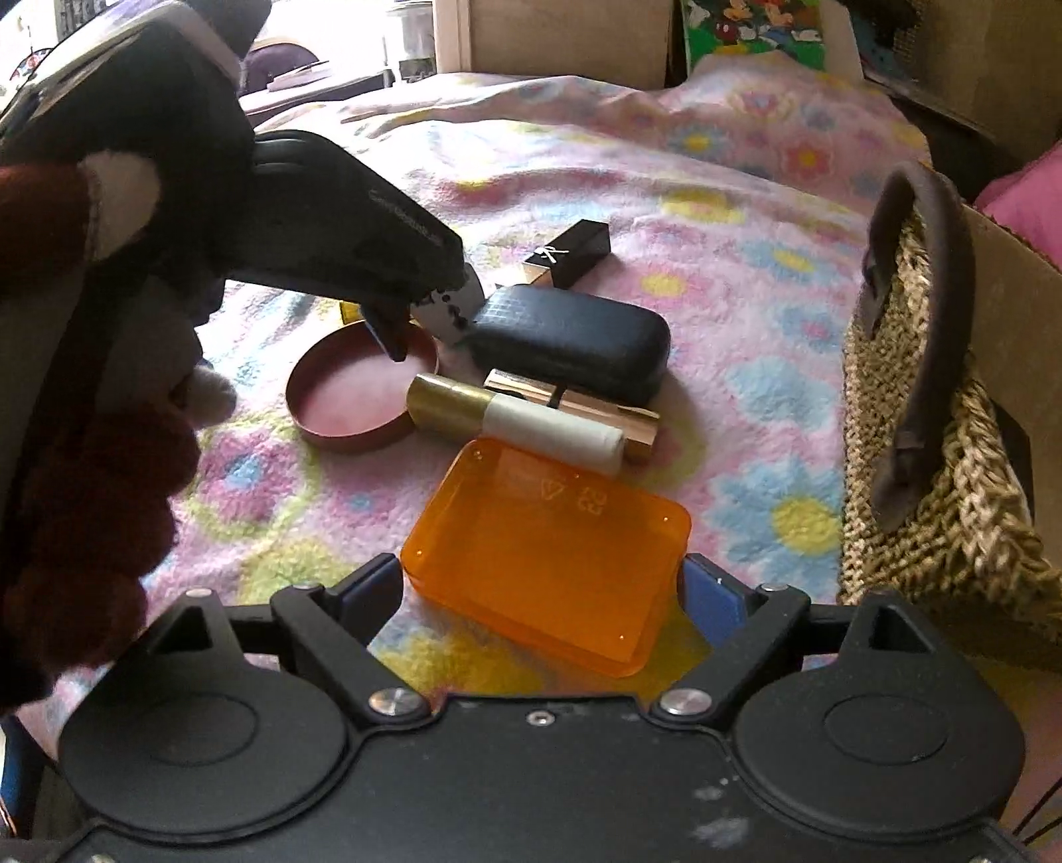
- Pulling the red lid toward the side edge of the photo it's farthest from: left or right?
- Right.
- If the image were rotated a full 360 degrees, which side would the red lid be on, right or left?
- Left.
